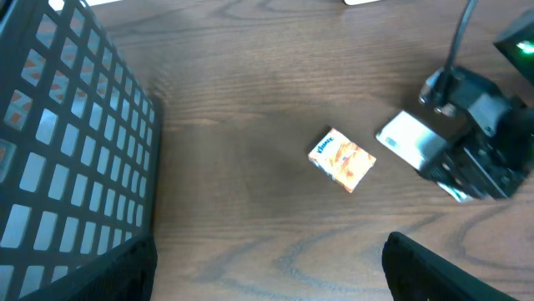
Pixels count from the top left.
The gap between the jaw tips and the grey basket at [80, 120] is about 22.7 centimetres.
